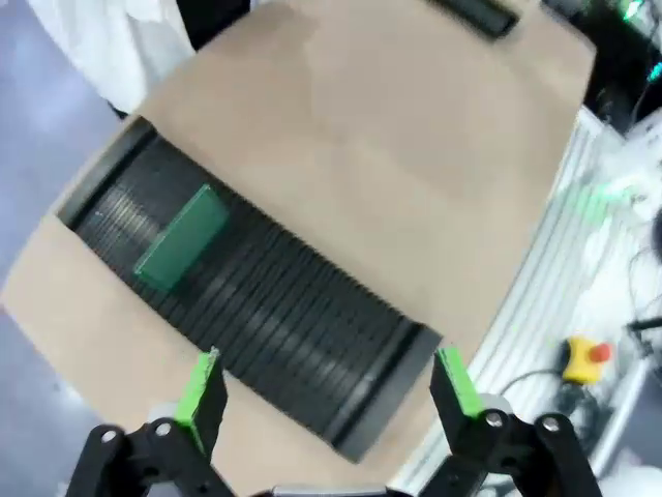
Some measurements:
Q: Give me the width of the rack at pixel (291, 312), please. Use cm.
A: 17.4 centimetres wide.
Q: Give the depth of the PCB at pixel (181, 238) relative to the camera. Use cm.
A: About 38.8 centimetres.
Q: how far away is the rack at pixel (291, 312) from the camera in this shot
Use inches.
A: Its depth is about 16.9 inches.
